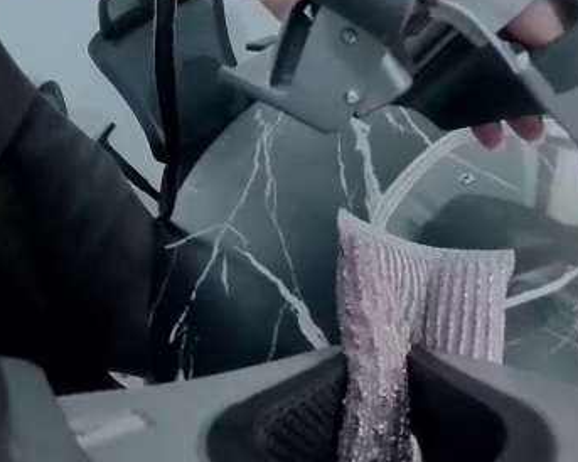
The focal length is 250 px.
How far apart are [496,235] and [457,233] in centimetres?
2.6

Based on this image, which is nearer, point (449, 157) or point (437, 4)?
point (437, 4)

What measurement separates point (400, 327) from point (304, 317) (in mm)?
69

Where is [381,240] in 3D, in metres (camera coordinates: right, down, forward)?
(0.041, 0.005, 0.110)

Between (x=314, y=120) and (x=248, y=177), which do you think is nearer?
(x=314, y=120)

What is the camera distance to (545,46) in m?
0.038

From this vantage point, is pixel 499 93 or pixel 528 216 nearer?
pixel 499 93

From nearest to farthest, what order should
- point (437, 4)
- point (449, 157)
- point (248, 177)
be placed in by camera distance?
point (437, 4)
point (449, 157)
point (248, 177)

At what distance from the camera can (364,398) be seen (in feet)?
0.262

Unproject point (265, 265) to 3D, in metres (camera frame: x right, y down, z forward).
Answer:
(-0.017, 0.024, 0.186)

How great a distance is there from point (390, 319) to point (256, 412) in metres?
0.060

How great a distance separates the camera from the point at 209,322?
0.178 metres

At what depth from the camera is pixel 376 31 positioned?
2.52 inches

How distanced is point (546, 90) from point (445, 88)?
45mm

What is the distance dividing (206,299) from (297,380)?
0.427 ft

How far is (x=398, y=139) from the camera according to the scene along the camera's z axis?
21.2 cm

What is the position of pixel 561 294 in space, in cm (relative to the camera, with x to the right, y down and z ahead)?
(14.6, 4.0, 8.4)

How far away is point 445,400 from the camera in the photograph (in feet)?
0.199

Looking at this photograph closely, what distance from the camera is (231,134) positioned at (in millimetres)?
339

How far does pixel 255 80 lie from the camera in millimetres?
108

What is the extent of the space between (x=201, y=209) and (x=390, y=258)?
0.666 feet

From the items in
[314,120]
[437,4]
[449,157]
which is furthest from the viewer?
[449,157]

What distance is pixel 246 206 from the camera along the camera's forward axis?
23.4cm
